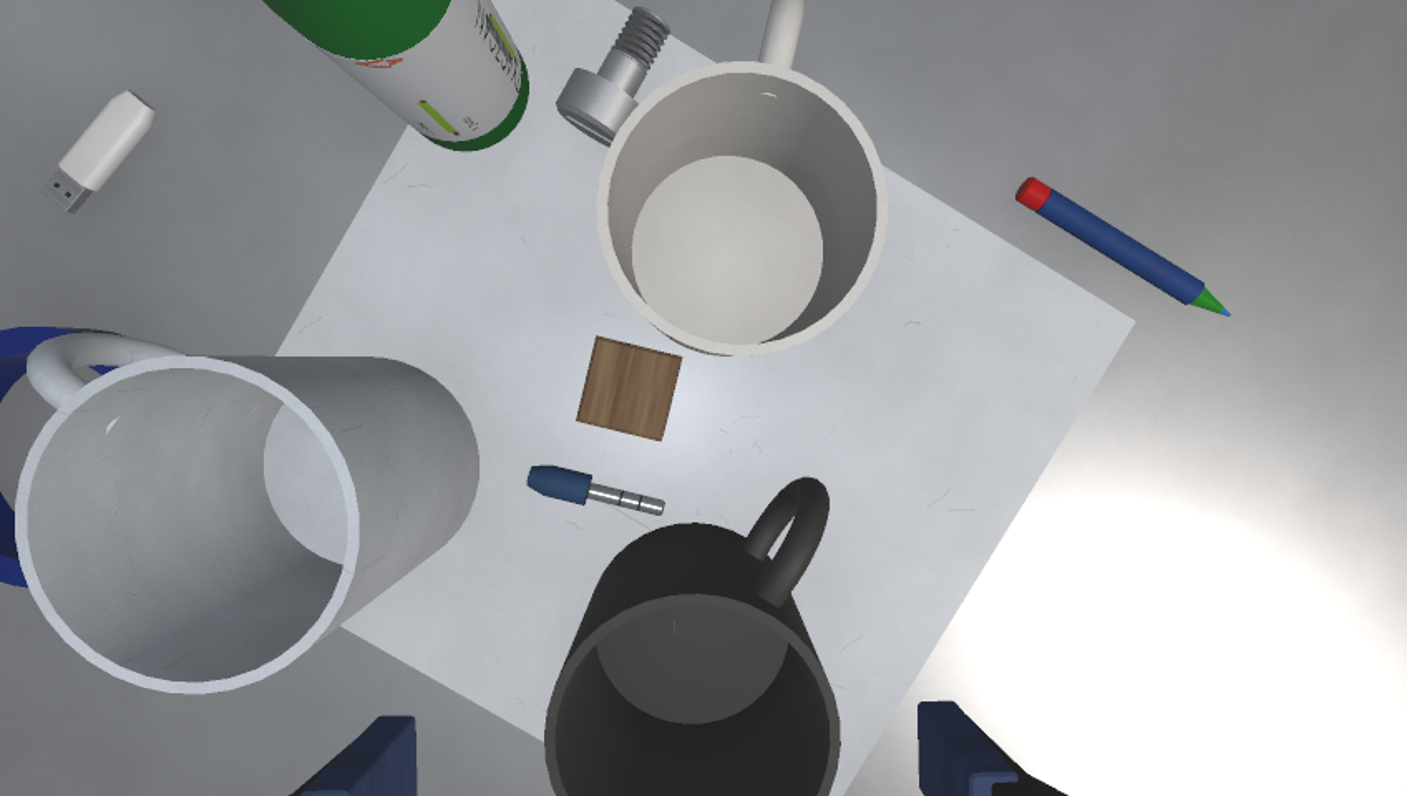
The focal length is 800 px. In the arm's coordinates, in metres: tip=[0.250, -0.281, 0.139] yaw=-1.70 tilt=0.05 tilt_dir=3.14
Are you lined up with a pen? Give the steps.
Pen: pixel (1117, 246)
Going straight down, the gripper lands at: (679, 549)
Gap right in the image ≈ 0.170 m
Gap up in the image ≈ 0.113 m
Image right, in the arm's axes = (cos(yaw), sin(yaw)) = (cos(-1.70), sin(-1.70)) = (-0.129, -0.992)
Image up, in the arm's axes = (-sin(yaw), cos(yaw)) = (0.992, -0.129)
Move = gap right × image right + gap up × image up = 0.170 × (-0.129, -0.992) + 0.113 × (0.992, -0.129) = (0.090, -0.183) m
New position = tip + move = (0.250, -0.281) + (0.090, -0.183) = (0.340, -0.464) m
Length of the move = √(0.090² + (-0.183)²) = 0.204 m
Lined up (within 0.02 m)? 0.204 ≥ 0.02, so no
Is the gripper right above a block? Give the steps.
Block: pixel (629, 388)
Going straight down, the gripper lands at: (679, 549)
Gap right in the image ≈ -0.015 m
Gap up in the image ≈ 0.065 m
Image right, in the arm's axes = (cos(yaw), sin(yaw)) = (cos(-1.70), sin(-1.70)) = (-0.129, -0.992)
Image up, in the arm's axes = (-sin(yaw), cos(yaw)) = (0.992, -0.129)
Move = gap right × image right + gap up × image up = -0.015 × (-0.129, -0.992) + 0.065 × (0.992, -0.129) = (0.066, 0.006) m
New position = tip + move = (0.250, -0.281) + (0.066, 0.006) = (0.316, -0.275) m
Length of the move = √(0.066² + 0.006²) = 0.066 m
Lined up (within 0.02 m)? 0.066 ≥ 0.02, so no
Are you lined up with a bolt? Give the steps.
Bolt: pixel (614, 80)
Going straight down, the gripper lands at: (679, 549)
Gap right in the image ≈ -0.018 m
Gap up in the image ≈ 0.174 m
Image right, in the arm's axes = (cos(yaw), sin(yaw)) = (cos(-1.70), sin(-1.70)) = (-0.129, -0.992)
Image up, in the arm's axes = (-sin(yaw), cos(yaw)) = (0.992, -0.129)
Move = gap right × image right + gap up × image up = -0.018 × (-0.129, -0.992) + 0.174 × (0.992, -0.129) = (0.175, -0.005) m
New position = tip + move = (0.250, -0.281) + (0.175, -0.005) = (0.425, -0.286) m
Length of the move = √(0.175² + (-0.005)²) = 0.175 m
Lined up (within 0.02 m)? 0.175 ≥ 0.02, so no
